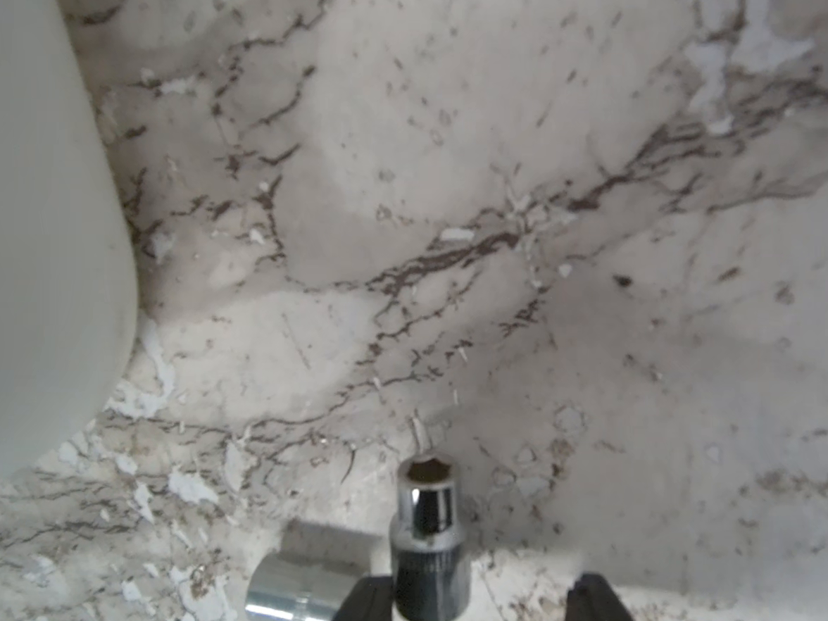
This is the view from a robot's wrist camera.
Suppose a light puff of air blows the chrome socket at pixel column 301, row 589 slightly toward the camera's right. Do the chrome socket at pixel column 301, row 589 and the dark-based socket at pixel column 431, row 554 end up further apart or closer together?
Closer together.
Once the image is turned upside down by a half-turn rotation, is the chrome socket at pixel column 301, row 589 on the right or left of the dark-based socket at pixel column 431, row 554?
Right.
